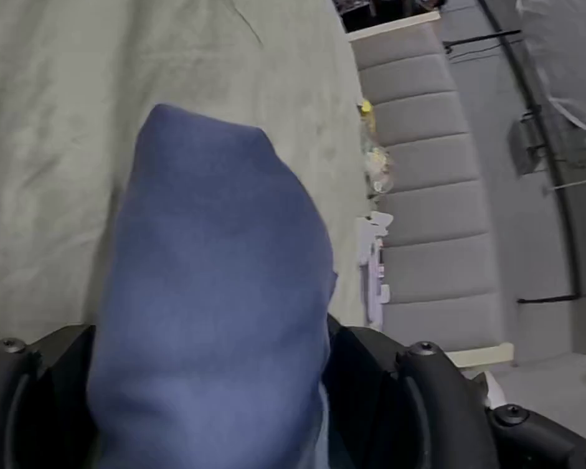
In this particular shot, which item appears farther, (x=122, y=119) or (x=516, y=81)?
(x=516, y=81)

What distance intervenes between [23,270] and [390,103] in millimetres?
1209

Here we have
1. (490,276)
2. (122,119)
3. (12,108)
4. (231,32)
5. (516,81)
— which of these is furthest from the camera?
(516,81)

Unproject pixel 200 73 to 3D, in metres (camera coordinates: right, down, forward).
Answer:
(-0.045, -0.082, 0.163)

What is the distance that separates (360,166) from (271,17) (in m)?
0.564

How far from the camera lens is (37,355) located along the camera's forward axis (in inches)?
2.70

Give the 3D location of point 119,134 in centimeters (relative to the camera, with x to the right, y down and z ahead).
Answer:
(-6.0, -3.4, 10.9)

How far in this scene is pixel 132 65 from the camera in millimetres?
114

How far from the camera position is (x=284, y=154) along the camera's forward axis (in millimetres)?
285

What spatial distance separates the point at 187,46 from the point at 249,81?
0.078 m

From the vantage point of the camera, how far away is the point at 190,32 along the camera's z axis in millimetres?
155

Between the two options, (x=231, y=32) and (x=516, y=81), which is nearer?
(x=231, y=32)

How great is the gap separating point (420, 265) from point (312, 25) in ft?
2.364

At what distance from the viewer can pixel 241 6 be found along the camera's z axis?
0.229 meters

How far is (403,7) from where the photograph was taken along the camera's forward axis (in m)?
3.584

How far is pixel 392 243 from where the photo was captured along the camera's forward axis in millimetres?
1035

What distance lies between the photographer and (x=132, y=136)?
0.383ft

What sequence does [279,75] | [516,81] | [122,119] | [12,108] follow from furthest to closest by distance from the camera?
[516,81]
[279,75]
[122,119]
[12,108]

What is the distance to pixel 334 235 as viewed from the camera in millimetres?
451

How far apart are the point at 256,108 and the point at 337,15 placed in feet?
3.357

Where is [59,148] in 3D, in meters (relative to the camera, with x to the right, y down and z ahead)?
(-0.066, -0.023, 0.084)

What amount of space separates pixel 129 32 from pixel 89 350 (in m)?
0.116
